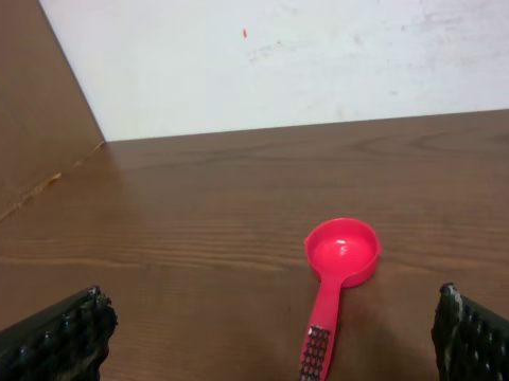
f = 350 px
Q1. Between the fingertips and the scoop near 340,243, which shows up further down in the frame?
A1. The fingertips

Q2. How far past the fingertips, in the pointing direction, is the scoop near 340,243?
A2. 20 centimetres

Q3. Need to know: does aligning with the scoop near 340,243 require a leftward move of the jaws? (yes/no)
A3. No

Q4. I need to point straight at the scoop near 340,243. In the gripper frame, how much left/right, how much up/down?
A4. Right 6 centimetres, then down 12 centimetres

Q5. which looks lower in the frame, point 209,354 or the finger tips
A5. Point 209,354

